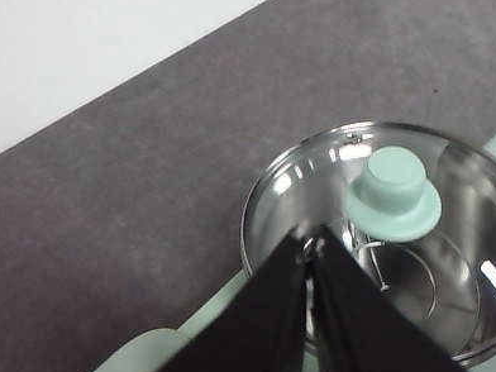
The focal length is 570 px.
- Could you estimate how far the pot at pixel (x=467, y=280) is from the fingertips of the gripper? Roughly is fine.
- 234 mm
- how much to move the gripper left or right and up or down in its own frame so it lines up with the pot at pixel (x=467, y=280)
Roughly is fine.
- 89 mm to the right / 137 mm down
